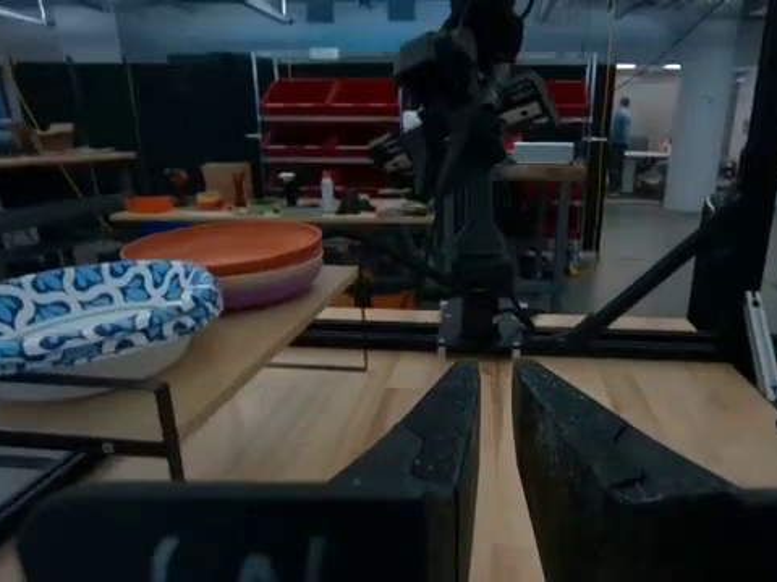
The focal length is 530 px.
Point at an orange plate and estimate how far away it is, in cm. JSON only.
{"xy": [259, 241], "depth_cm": 59.7}
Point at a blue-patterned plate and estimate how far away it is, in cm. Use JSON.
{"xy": [72, 316], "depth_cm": 42.8}
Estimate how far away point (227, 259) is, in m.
0.550
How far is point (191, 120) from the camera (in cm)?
425.8
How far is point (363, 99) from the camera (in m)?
4.004
